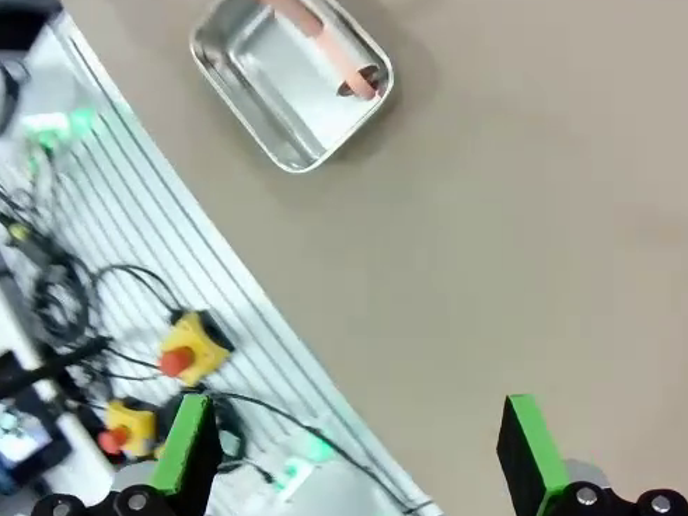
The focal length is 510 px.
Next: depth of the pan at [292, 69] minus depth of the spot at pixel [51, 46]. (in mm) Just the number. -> -286
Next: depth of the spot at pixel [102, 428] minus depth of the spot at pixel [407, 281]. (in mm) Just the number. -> 399
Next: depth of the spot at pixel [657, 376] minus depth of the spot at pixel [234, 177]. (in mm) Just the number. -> -113
